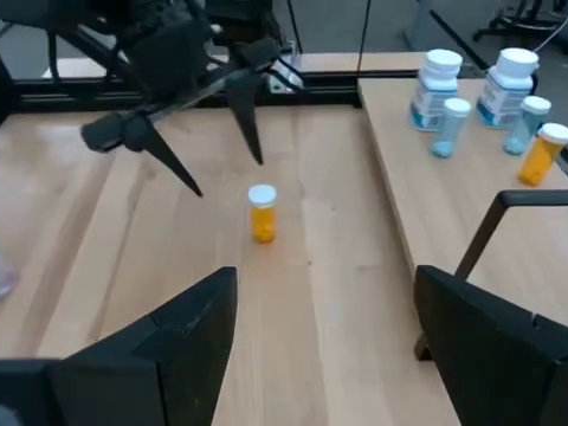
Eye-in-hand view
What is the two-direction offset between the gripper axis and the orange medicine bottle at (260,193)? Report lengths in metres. 0.037 metres left and 0.052 metres down
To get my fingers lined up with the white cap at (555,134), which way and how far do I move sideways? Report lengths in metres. 0.239 metres right
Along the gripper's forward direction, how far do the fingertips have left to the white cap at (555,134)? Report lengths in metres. 0.264 metres
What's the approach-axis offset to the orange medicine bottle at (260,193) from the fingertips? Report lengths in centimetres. 25.0 centimetres
